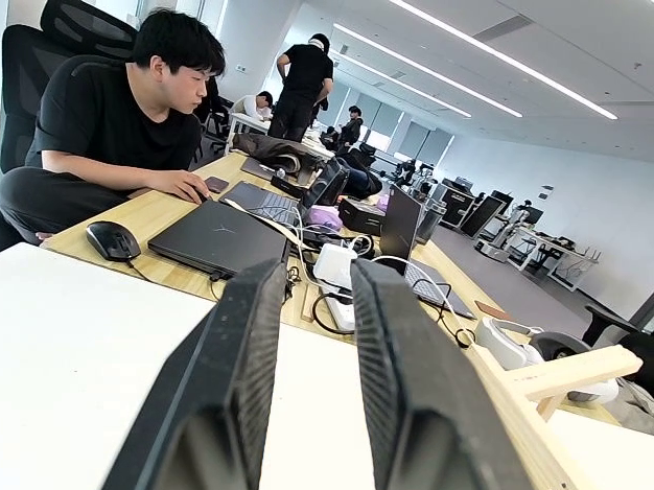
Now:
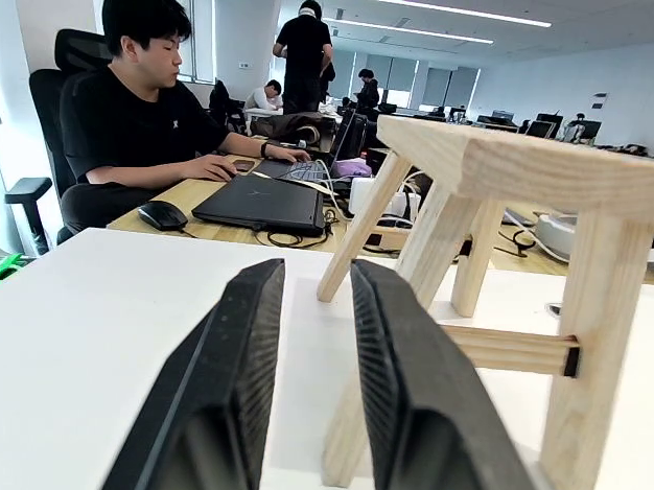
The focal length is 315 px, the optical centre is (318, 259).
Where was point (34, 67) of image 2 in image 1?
[14, 21]
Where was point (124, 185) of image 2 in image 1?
[81, 179]
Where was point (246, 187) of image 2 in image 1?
[213, 218]
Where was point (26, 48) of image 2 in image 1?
[11, 1]
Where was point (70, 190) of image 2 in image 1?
[15, 172]
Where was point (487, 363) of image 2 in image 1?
out of view
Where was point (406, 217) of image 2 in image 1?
hidden
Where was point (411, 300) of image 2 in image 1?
on the gripper
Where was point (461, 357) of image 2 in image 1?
on the gripper
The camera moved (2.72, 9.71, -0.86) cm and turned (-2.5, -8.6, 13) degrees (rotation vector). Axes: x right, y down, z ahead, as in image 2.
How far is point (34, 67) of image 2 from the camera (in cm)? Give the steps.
In image 1: (14, 21)
Lens distortion: too large to triangulate
Estimated depth: about 113.2 cm
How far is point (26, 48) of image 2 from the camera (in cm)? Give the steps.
In image 1: (11, 1)
Lens distortion: too large to triangulate
Estimated depth: about 108.8 cm
